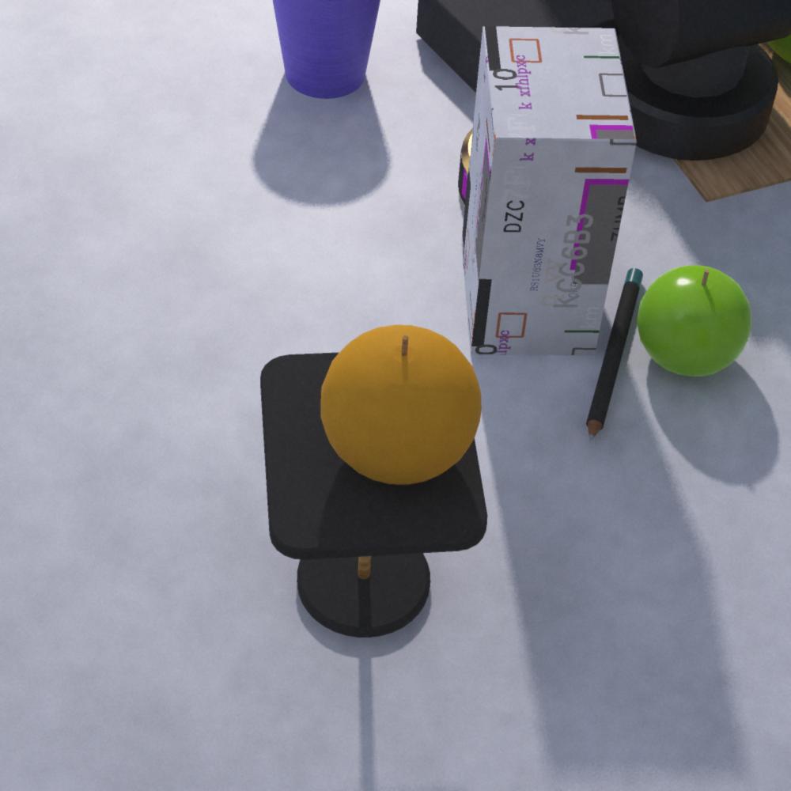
| the box near column 544, row 188/the spot at pixel column 335, row 128 farther from lens | The spot at pixel column 335, row 128. |
| sensor-to-spot at pixel column 662, row 62 distance | 39.5 in. |
| the pen near column 614, row 352 distance from viewpoint | 36.8 in. |
| camera range to the spot at pixel column 667, row 336 | 35.6 in. |
| depth at the spot at pixel column 28, row 308 | 37.5 in. |
| estimated 3D distance, the box near column 544, row 188 to the pen near column 614, row 352 | 5.0 in. |
| closer to viewer the spot at pixel column 736, row 647 vs the spot at pixel column 44, row 157 | The spot at pixel column 736, row 647. |
